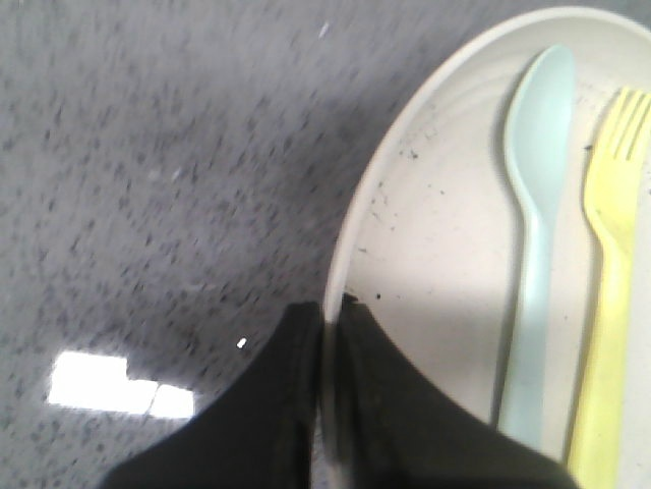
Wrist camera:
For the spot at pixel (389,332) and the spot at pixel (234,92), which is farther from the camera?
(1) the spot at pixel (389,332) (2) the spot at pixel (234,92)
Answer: (2)
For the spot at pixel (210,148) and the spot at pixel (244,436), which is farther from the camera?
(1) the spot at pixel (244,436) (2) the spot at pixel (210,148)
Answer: (2)
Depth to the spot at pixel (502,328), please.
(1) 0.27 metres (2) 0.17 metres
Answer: (2)
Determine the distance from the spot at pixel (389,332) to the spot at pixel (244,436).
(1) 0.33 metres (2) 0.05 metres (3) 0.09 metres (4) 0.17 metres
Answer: (3)
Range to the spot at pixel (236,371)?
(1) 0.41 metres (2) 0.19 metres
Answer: (2)
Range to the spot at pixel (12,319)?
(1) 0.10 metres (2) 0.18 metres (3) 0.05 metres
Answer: (2)
